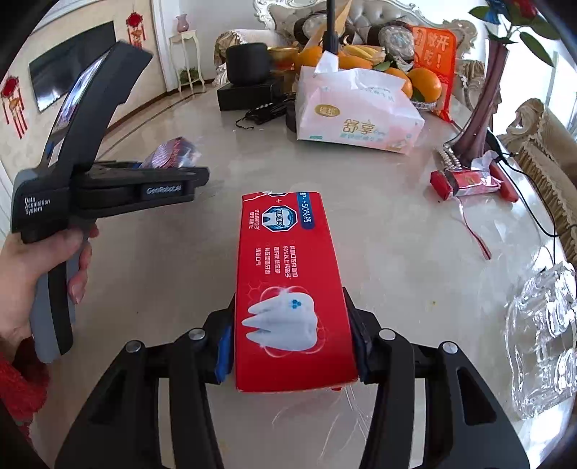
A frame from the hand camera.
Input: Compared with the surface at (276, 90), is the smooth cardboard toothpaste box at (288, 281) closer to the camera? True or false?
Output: True
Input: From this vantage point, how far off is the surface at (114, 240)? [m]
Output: Approx. 0.156 m
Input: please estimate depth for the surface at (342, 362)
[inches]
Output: Approx. 2.8 in
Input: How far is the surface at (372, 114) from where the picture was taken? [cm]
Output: Approx. 18.5 cm
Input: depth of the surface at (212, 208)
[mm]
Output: Approx. 175 mm
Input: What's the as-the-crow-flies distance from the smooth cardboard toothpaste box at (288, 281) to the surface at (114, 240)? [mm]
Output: Approx. 175 mm
